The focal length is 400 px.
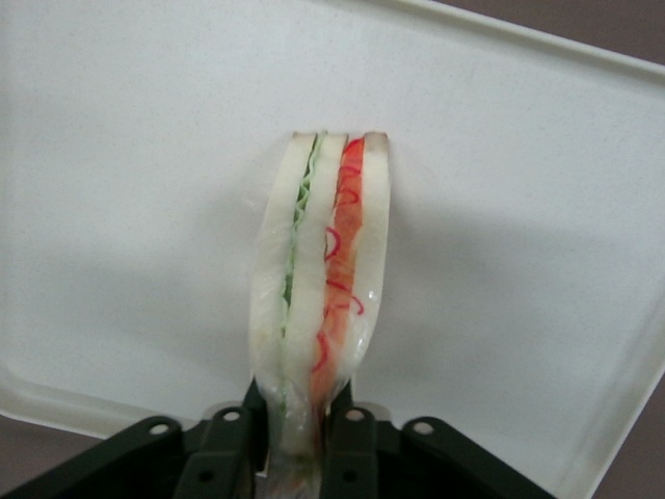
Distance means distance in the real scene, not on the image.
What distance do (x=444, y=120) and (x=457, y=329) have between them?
0.110m

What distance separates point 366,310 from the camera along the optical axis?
0.143 metres

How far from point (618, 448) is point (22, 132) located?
37.2 cm

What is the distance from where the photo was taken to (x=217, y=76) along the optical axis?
0.189m

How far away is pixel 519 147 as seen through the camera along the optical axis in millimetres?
192

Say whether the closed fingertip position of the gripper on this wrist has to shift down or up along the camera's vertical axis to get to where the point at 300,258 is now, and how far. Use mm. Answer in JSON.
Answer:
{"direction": "up", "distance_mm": 51}

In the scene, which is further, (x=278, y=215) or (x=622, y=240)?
(x=622, y=240)

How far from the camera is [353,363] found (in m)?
0.136

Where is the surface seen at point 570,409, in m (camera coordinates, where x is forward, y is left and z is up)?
(0.233, -0.137, -0.090)

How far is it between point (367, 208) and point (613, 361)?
17.3 centimetres

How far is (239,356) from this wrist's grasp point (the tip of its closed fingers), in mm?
82

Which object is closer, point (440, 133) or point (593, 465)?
point (440, 133)

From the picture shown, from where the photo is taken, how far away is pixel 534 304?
0.705ft

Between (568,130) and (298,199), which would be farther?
(568,130)

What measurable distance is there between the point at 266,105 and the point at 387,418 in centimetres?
18.7

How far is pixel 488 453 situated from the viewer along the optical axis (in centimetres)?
9.9

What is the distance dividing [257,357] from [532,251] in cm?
15.1

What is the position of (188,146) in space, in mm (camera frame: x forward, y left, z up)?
(199, 73, 54)

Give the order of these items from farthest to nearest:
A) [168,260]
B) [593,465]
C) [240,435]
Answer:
[593,465]
[168,260]
[240,435]

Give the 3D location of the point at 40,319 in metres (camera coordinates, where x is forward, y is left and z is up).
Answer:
(0.231, 0.171, -0.037)

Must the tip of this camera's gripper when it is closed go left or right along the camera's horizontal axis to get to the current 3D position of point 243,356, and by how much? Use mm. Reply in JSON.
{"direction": "left", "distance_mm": 41}

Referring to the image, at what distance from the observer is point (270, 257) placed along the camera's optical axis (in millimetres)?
152

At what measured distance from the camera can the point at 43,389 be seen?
245 millimetres

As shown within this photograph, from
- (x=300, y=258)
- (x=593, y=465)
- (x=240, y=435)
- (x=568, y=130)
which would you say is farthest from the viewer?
(x=593, y=465)

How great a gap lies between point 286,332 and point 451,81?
13.6cm

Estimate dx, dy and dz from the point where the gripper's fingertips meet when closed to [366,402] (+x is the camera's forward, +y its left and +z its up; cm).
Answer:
(7.5, -3.0, -3.5)

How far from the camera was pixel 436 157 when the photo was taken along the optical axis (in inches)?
7.68
